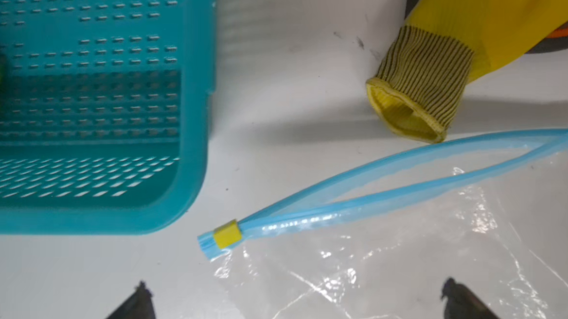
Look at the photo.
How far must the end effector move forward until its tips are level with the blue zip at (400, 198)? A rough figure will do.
about 0.13 m

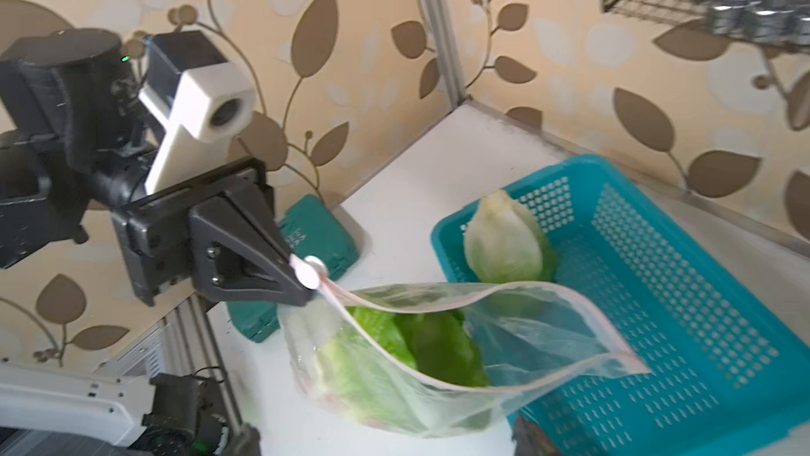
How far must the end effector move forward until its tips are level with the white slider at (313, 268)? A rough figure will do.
about 0.13 m

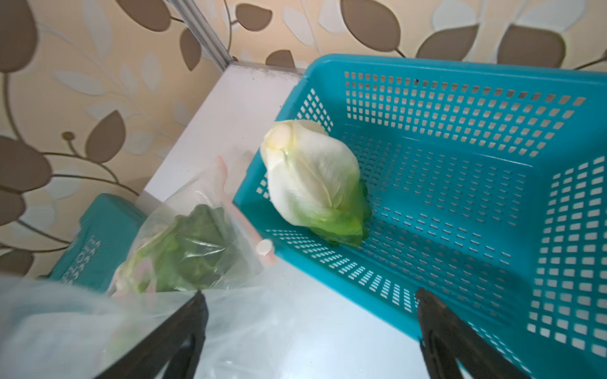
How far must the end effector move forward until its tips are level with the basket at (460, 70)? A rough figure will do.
about 0.20 m

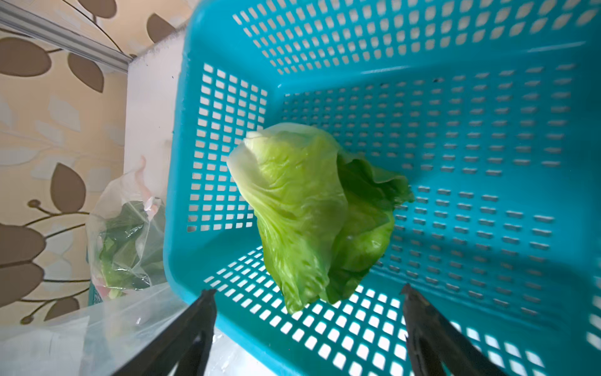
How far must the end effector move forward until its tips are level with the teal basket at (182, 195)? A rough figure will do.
about 0.13 m

